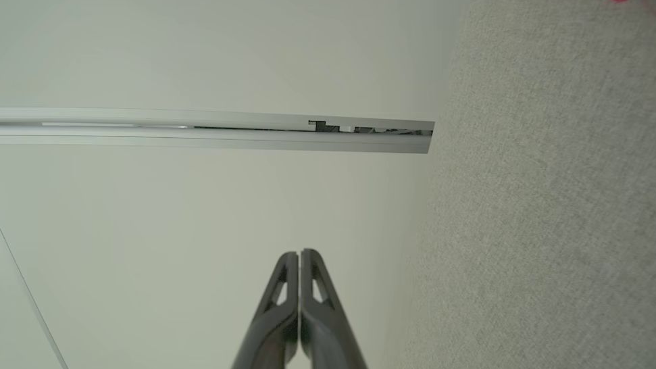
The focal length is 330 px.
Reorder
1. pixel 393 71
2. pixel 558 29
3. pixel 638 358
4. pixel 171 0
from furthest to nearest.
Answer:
pixel 393 71 → pixel 171 0 → pixel 558 29 → pixel 638 358

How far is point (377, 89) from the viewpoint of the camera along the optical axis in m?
0.630

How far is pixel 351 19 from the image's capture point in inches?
22.59

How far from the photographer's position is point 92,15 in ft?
1.717

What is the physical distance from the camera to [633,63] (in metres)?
0.157

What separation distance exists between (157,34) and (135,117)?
15.0cm

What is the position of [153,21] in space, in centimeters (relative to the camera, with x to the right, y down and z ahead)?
(-28.9, -26.9, 53.9)

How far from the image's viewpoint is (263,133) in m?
0.631

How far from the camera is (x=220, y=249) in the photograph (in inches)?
28.87

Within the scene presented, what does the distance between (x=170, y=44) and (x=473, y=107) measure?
495 millimetres

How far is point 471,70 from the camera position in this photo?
310 mm

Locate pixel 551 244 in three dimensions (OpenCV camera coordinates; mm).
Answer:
(122, 33, 194)

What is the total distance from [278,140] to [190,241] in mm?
308

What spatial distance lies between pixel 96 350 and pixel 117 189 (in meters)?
0.527

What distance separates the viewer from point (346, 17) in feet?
1.873

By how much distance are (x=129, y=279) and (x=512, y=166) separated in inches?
32.13

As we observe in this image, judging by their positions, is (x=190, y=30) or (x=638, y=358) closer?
(x=638, y=358)

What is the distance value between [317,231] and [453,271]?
0.455m

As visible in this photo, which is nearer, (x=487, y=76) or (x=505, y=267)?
(x=505, y=267)

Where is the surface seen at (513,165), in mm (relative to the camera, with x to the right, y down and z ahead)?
(120, -12, 234)

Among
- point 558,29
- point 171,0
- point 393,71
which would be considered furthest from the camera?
point 393,71

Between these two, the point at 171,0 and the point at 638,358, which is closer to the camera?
the point at 638,358

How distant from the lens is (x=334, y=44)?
587 millimetres
